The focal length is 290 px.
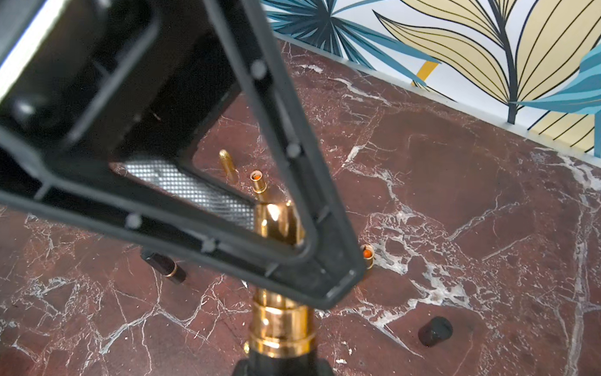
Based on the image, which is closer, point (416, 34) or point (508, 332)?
point (508, 332)

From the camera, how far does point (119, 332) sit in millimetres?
344

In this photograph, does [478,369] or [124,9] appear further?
[478,369]

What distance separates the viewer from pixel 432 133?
1.553ft

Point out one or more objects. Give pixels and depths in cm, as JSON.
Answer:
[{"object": "lipstick", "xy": [279, 328], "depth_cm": 7.4}]

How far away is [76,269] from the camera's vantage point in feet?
1.303

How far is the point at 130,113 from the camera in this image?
0.061 meters

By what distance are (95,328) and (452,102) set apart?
62.6 cm

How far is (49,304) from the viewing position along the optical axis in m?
0.372

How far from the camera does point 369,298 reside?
0.345m

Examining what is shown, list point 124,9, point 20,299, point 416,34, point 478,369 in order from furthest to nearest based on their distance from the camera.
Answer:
point 416,34, point 20,299, point 478,369, point 124,9

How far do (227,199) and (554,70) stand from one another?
1.638ft

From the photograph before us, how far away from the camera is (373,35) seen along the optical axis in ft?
1.820

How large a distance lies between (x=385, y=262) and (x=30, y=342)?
1.540 feet

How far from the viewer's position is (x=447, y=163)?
440 millimetres

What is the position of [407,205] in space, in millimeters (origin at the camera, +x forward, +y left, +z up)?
(409, -144, -23)

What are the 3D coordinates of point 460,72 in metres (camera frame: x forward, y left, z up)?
(0.498, -0.252, 0.169)

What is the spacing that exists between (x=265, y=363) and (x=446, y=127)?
1.582 feet
